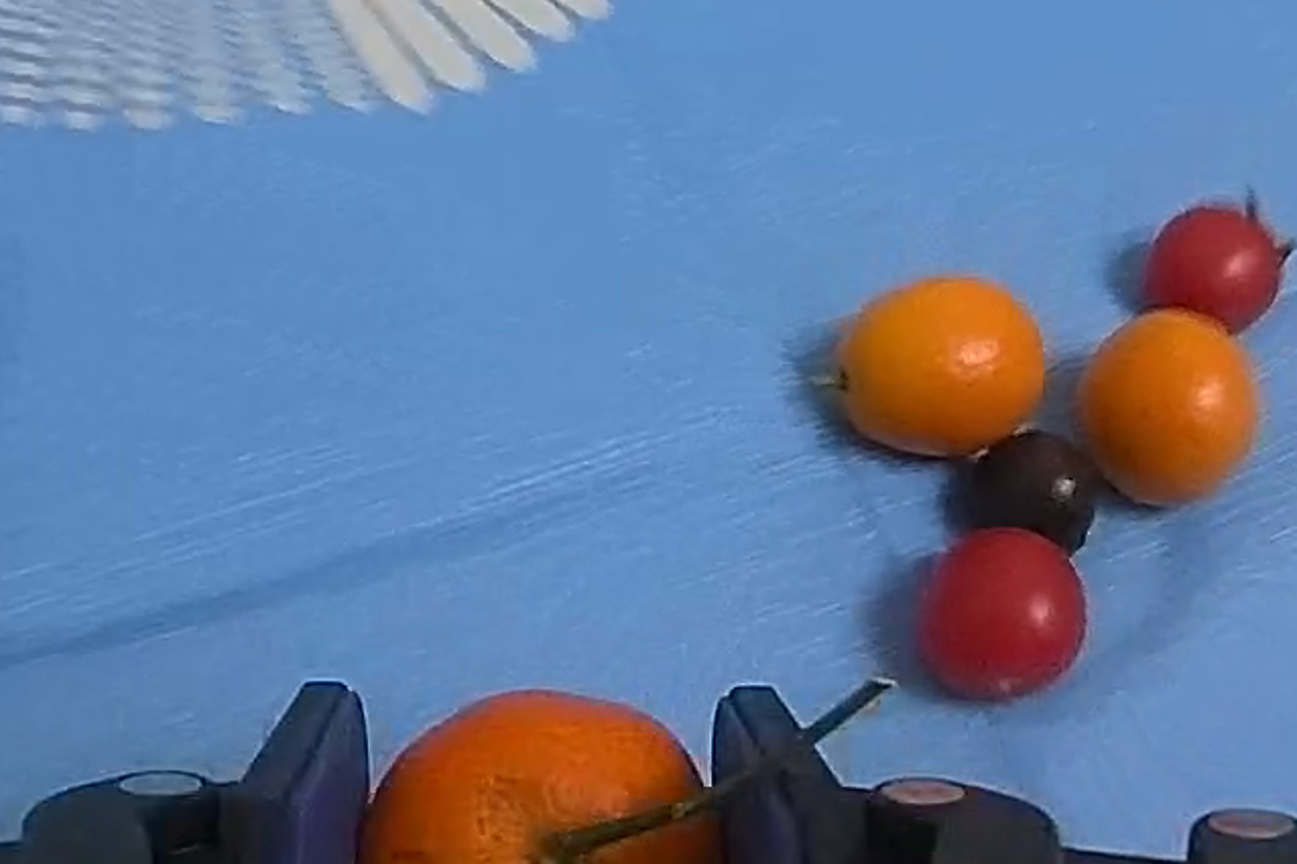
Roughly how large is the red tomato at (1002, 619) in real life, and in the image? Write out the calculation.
True size ≈ 3.0 cm
Edges: (1002, 529), (1002, 698)
Apparent size = 698 − 529 = 169 px
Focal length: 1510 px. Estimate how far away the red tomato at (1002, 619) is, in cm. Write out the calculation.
Depth = focal length × true size ÷ apparent size = 1510 × 3.0 ÷ 169 = 26.8 cm
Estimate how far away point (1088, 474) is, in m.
0.282
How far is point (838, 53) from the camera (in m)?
0.370
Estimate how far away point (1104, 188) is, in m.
0.354
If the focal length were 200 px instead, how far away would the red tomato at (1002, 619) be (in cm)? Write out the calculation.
Depth = focal length × true size ÷ apparent size = 200 × 3.0 ÷ 169 = 3.6 cm
